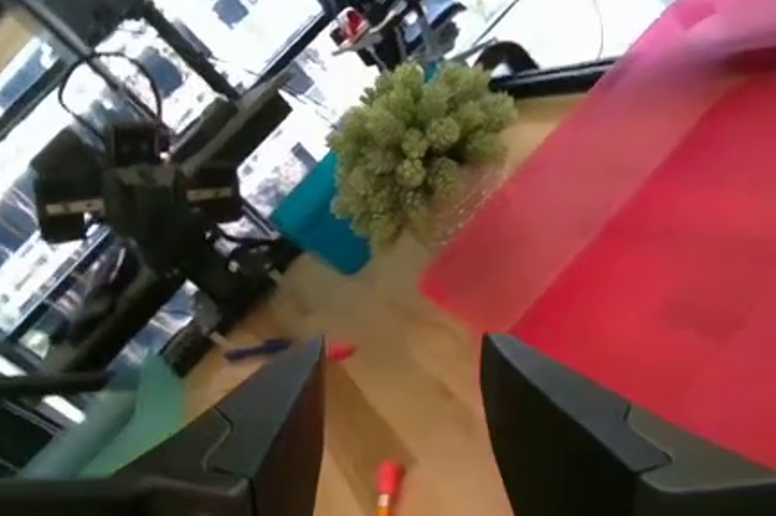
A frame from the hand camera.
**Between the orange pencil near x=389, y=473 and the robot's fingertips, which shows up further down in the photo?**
the orange pencil near x=389, y=473

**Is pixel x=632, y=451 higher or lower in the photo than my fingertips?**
lower

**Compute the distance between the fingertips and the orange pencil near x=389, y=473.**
25.6 cm

